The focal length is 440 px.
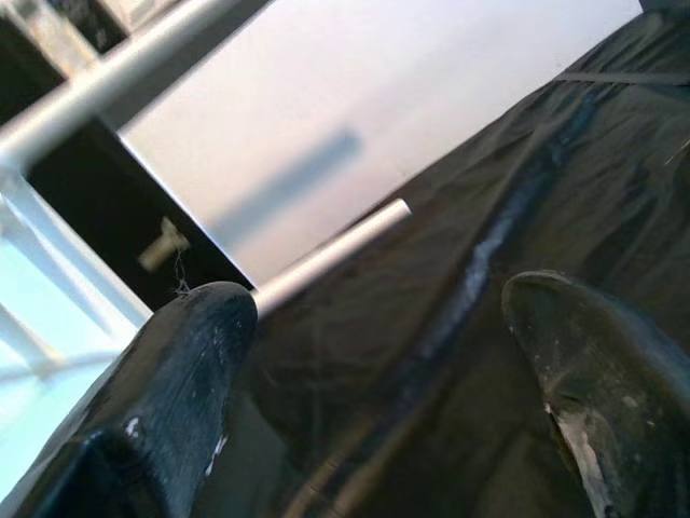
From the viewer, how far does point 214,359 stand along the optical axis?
75mm

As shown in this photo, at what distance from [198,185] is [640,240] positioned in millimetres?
662

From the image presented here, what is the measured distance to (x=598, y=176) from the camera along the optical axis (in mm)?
364

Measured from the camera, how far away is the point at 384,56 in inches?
26.75

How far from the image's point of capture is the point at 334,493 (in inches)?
10.63

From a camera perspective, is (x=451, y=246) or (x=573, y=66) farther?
(x=573, y=66)

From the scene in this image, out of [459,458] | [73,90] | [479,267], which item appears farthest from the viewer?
[73,90]

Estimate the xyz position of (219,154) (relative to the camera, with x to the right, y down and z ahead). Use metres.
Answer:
(-0.212, -0.167, 0.736)

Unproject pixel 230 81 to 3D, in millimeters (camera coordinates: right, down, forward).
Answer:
(-183, -275, 694)

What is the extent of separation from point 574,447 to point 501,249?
1.017 ft

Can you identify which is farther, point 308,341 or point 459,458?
point 308,341

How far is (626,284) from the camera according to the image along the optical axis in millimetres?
252

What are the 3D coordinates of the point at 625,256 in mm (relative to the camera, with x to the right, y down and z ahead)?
(175, 2, 269)

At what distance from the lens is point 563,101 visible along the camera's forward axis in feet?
1.716

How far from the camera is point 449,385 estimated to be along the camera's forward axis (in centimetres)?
28.4

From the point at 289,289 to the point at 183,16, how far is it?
345 mm

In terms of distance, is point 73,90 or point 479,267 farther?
point 73,90

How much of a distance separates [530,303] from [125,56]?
55.6cm

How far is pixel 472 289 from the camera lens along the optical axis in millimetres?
350

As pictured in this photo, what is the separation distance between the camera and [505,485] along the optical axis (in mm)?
205

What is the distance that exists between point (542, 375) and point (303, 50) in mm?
691

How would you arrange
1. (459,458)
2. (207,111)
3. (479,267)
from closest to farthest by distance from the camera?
(459,458) < (479,267) < (207,111)

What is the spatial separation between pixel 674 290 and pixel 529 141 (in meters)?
0.313
